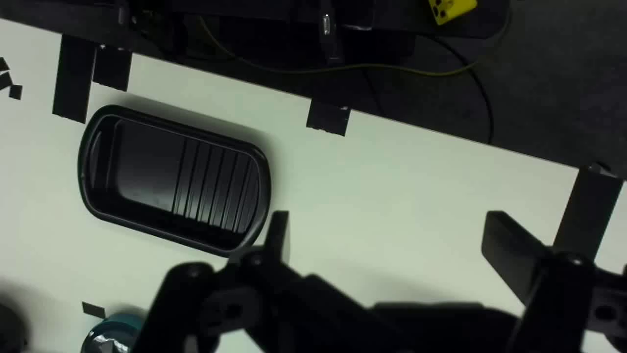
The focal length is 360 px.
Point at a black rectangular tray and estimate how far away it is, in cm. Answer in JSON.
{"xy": [175, 179], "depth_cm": 48.2}
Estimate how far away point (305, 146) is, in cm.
45.4
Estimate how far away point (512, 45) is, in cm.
108.4
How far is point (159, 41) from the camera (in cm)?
46.8
